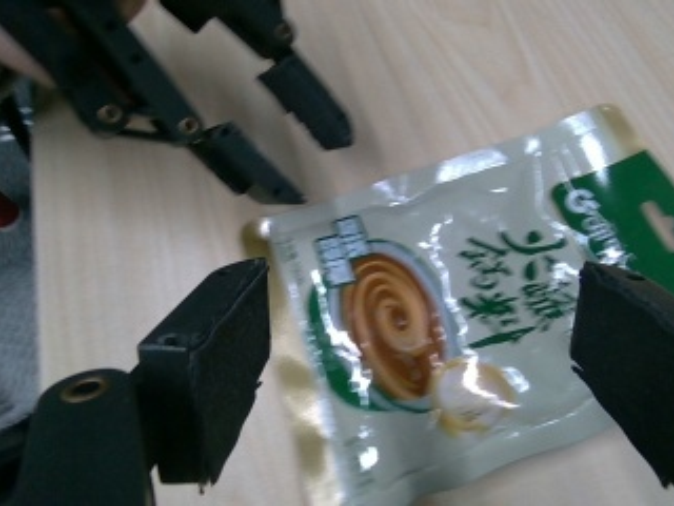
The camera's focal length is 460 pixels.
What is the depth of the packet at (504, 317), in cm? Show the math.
Real span ≈ 13.0 cm
Opposite edges: (452, 161), (549, 448)
Apparent span = sqrt((549 - 452)^2 + (448 - 161)^2) = 303 px
Depth = focal length * real span / apparent span = 460 * 13.0 / 303 = 19.7 cm
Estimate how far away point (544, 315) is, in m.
0.188
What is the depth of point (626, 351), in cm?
8.2
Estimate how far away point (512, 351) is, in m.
0.184
